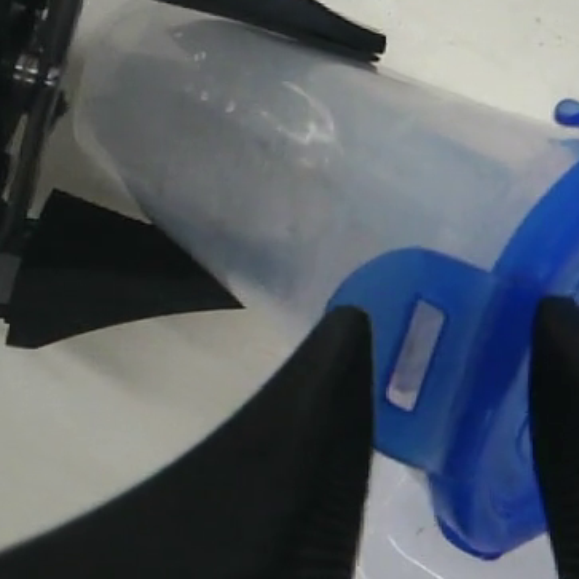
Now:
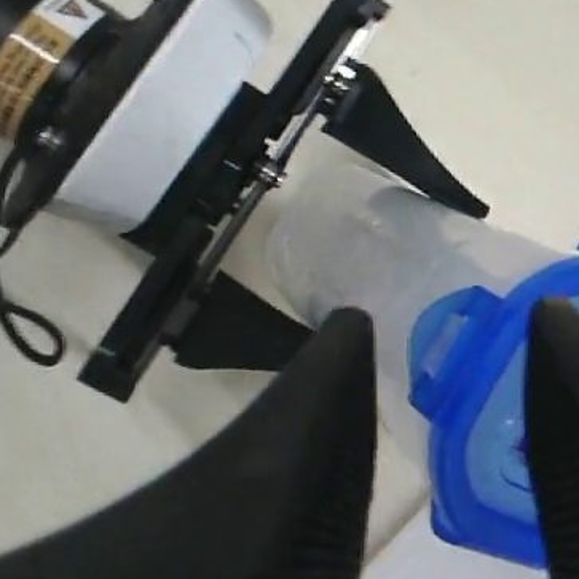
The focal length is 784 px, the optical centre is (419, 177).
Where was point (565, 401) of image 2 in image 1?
on the gripper
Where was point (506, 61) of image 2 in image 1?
out of view
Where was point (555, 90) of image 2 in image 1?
out of view
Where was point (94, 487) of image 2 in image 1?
out of view
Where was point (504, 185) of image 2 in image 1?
out of view
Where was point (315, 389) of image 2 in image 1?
on the gripper
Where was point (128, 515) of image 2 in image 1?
on the gripper
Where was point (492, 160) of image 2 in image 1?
out of view
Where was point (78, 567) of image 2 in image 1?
on the gripper
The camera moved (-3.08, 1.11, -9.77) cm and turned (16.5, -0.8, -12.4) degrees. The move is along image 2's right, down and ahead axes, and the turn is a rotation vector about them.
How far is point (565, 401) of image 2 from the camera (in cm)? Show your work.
In image 1: it moves with the camera, so can't triangulate
Depth by eye ≈ 8.6 cm
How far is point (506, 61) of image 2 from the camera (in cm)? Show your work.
In image 1: out of view, so can't triangulate
Depth by eye ≈ 40.1 cm
